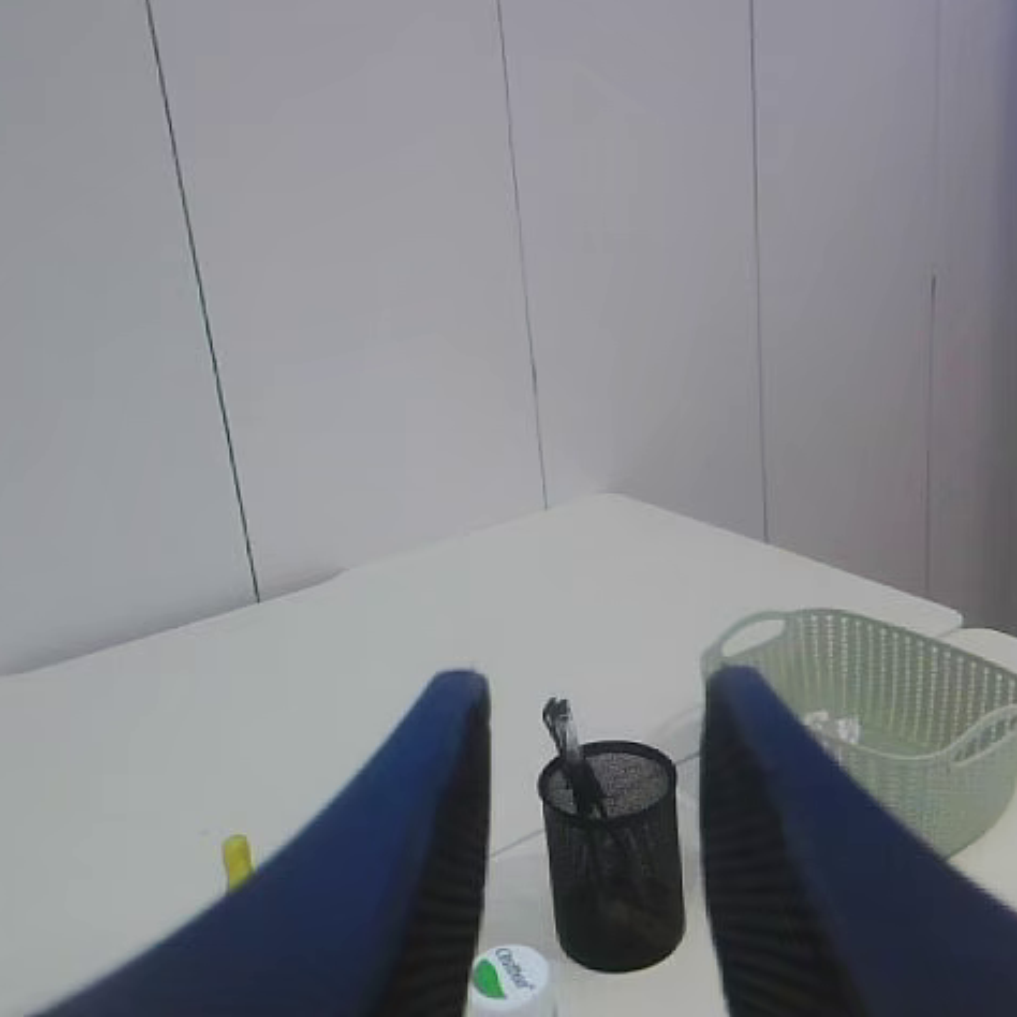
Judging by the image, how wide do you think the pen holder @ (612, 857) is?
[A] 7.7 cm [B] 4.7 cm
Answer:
A
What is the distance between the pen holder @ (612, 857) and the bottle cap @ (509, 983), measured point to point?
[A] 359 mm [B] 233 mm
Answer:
B
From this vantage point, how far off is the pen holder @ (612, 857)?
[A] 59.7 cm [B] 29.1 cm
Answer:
A
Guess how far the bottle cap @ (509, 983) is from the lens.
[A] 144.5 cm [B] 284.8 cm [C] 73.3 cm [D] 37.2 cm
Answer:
D
